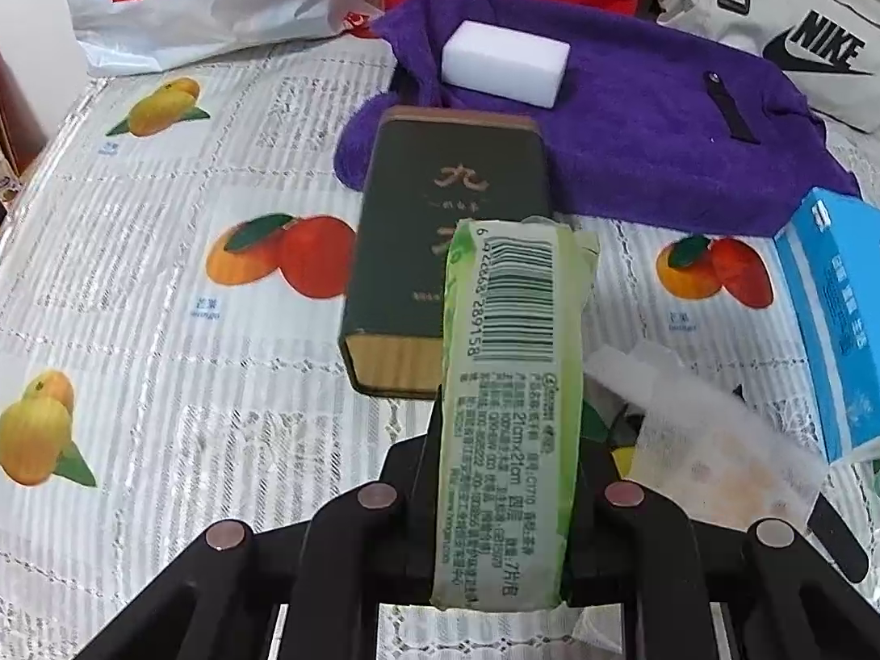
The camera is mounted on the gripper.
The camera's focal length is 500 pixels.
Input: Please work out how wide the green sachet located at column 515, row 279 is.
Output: Somewhere near 0.9 in.
